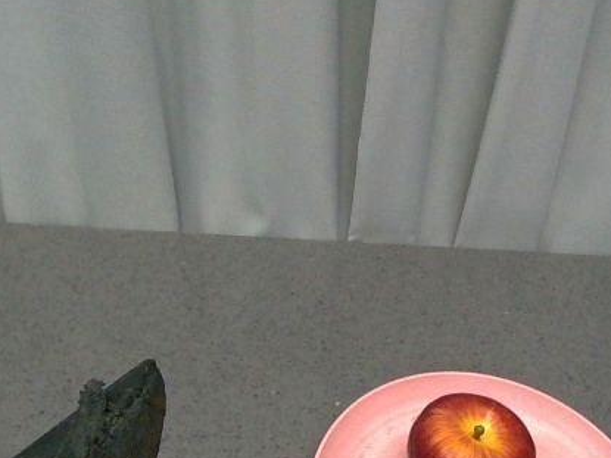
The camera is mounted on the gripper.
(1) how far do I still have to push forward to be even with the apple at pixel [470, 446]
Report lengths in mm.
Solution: approximately 178 millimeters
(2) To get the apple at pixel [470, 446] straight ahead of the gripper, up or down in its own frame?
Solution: down
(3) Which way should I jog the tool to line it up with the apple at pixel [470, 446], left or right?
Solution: right
